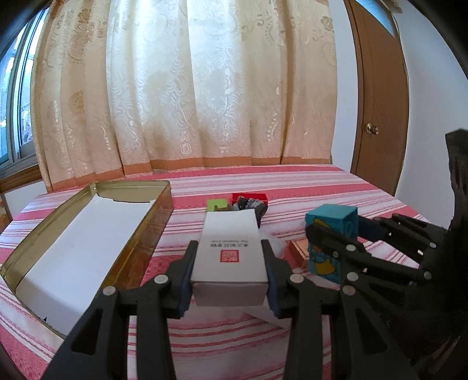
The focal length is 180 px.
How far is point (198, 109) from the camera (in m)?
0.452
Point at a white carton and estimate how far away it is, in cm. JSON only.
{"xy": [230, 271], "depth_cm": 8.9}
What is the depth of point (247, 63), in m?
0.413
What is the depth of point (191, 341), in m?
0.114
